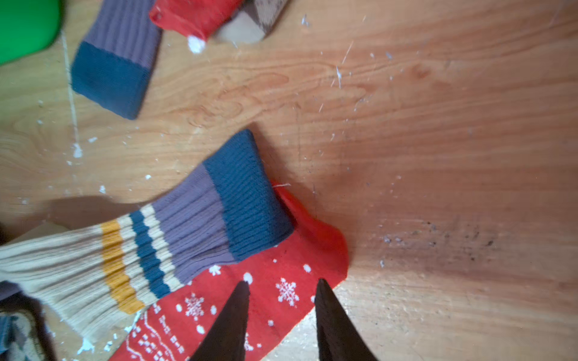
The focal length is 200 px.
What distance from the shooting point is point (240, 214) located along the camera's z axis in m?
0.139

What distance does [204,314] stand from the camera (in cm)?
15.1

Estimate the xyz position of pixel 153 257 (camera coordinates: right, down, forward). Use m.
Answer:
(-0.102, 0.059, 0.159)

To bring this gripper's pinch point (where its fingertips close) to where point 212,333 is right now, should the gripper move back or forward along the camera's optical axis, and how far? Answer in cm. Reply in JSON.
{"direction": "back", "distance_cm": 3.0}

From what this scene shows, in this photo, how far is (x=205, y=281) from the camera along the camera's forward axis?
152mm

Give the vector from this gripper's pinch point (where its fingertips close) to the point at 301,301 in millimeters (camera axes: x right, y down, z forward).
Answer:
(11, 26, 37)

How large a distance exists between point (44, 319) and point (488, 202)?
1.228ft

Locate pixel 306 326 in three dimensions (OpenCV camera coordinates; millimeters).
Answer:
(16, 94, 136)

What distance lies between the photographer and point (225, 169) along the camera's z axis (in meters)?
0.144

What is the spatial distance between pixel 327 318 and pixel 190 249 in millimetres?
114

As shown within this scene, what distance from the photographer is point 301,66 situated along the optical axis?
13.9cm

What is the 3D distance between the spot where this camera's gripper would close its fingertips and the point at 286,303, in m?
0.049

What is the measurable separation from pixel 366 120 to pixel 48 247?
0.247 meters

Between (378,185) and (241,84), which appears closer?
(378,185)

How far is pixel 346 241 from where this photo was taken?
5.13 inches

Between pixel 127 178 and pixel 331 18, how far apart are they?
19.7 cm

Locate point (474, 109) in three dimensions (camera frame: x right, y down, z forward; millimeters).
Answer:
(109, -36, 115)

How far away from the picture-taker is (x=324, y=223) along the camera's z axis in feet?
0.439

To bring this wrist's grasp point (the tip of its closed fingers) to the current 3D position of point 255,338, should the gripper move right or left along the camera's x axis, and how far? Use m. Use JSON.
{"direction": "left", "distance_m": 0.020}

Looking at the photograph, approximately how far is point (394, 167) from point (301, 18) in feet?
0.366

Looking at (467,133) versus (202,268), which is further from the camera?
(202,268)

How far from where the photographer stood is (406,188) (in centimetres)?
12.2

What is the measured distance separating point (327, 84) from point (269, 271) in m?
0.124

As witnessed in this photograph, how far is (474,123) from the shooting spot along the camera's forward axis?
0.115m
